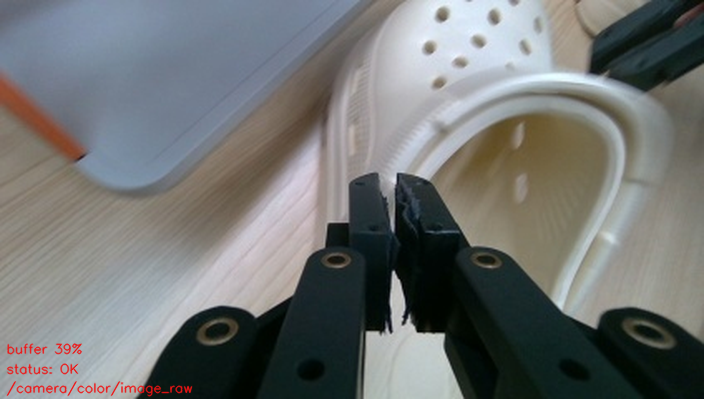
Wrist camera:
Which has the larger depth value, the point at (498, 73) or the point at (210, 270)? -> the point at (210, 270)
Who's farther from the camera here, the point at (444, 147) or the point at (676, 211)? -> the point at (676, 211)
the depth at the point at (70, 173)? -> 0.162 metres
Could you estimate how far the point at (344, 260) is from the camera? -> 0.075 metres
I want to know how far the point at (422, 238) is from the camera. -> 0.081 metres
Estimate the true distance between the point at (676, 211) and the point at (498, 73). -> 0.209 metres
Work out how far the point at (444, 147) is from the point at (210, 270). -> 0.114 metres
